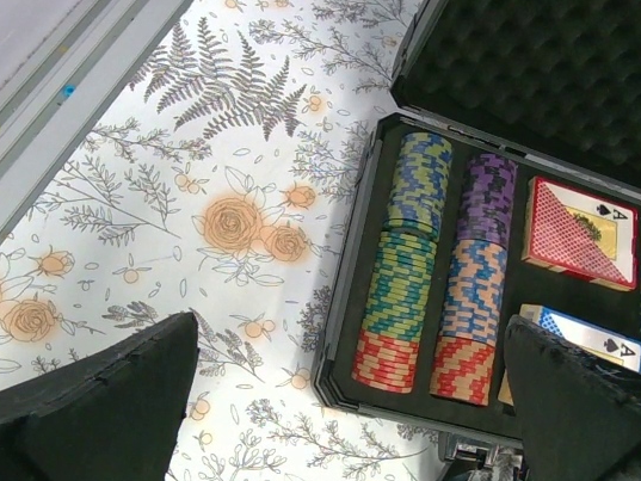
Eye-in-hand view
Judging from the image, how far is the point at (282, 303) from the chips at (407, 269)?
[1] 0.022 m
[2] 0.036 m
[3] 0.059 m
[4] 0.098 m
-> [4]
Depth of the chips at (407, 269) from the viewer?
[1] 0.619 m
[2] 0.320 m
[3] 2.305 m
[4] 1.194 m
-> [2]
Tell me how much more distant the point at (376, 432) is than the point at (56, 438).
[1] 0.273 m
[2] 0.136 m
-> [1]
Length of the straight line joining the point at (56, 438) and the point at (17, 34)?
[1] 0.289 m
[2] 0.421 m
-> [2]
how far away is the point at (282, 303) from the camera in this shot
[1] 0.366 m
[2] 0.230 m
[3] 0.584 m
[4] 0.144 m
-> [1]
How much greater is the camera distance to the point at (17, 34) than to the point at (50, 432)?
[1] 0.529 m
[2] 0.204 m
[3] 0.328 m
[4] 0.127 m
-> [3]
Need depth of the point at (195, 165) from the camera.
[1] 0.384 m
[2] 0.540 m
-> [1]
